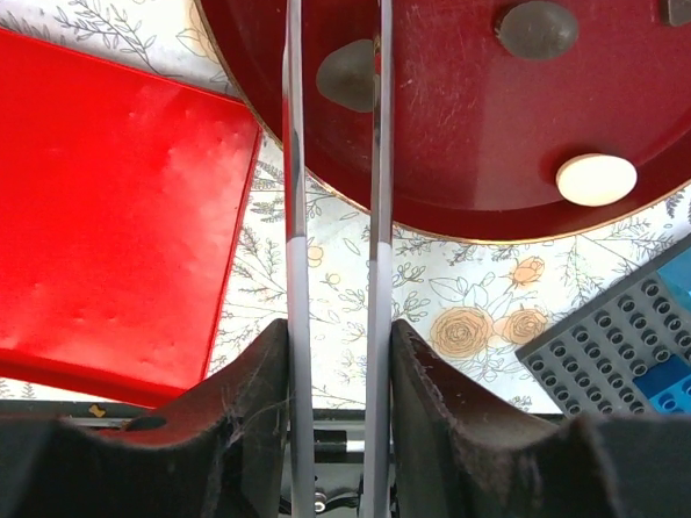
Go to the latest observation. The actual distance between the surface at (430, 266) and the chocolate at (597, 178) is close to 100 millimeters.
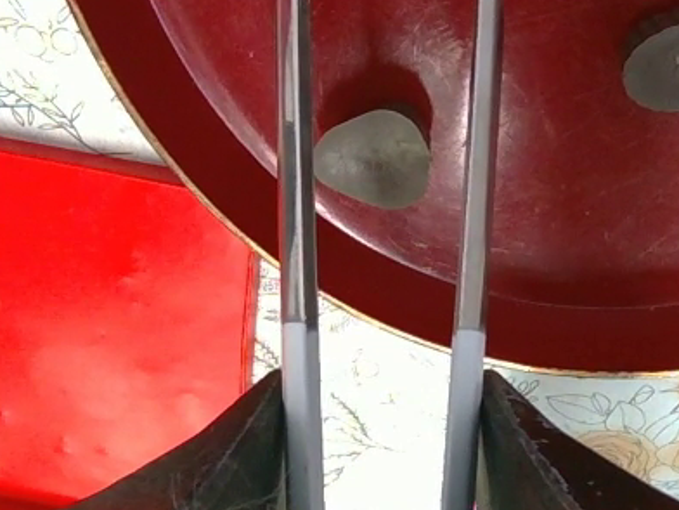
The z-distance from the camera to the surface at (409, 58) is 216 millimeters.
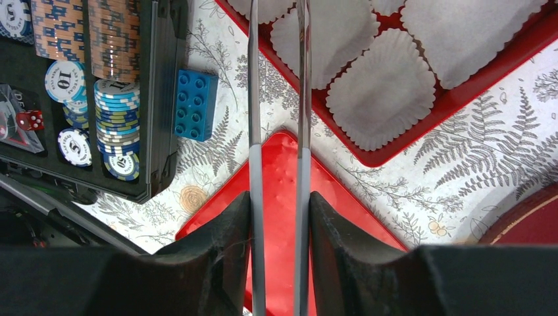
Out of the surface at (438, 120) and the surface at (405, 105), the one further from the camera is the surface at (405, 105).
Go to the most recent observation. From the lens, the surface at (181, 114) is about 274 millimeters away.
